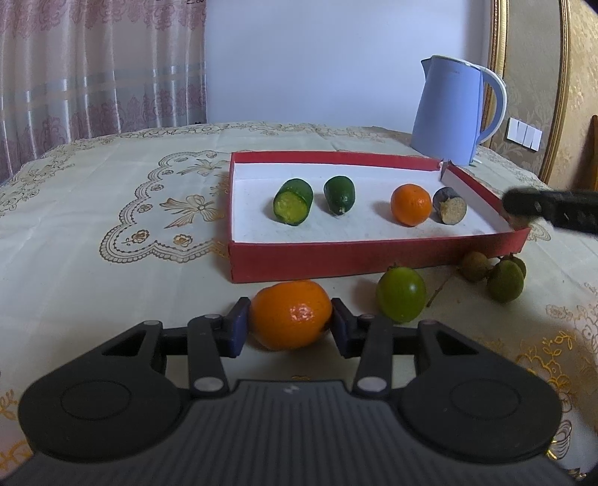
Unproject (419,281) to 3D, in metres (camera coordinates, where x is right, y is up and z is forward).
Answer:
(0.079, -0.027, 0.159)

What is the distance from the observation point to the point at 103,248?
20.7 centimetres

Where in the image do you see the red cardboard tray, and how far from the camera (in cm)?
[336, 256], 18.4 cm

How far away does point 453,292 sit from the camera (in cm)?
19.1

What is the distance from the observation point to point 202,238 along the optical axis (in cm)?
23.0

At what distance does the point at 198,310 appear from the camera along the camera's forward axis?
164 mm

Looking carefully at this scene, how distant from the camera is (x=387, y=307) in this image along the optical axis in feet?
0.53

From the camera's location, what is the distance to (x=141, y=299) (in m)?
0.17

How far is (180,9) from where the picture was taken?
832 millimetres

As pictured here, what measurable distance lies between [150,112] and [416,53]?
1.11m

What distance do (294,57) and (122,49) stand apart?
2.277ft

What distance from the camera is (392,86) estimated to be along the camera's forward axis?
3.171 ft

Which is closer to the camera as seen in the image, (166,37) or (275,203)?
(275,203)

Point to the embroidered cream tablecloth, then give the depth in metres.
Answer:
[112,209], 0.261 metres

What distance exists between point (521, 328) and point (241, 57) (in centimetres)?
131.5

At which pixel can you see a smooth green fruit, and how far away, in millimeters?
(401, 294), 155 millimeters

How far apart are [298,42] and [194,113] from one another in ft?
1.97

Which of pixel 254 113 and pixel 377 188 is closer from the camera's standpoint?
pixel 377 188

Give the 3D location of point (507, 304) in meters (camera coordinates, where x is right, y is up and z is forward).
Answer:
(0.181, -0.056, 0.176)

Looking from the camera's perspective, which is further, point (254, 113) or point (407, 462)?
point (254, 113)
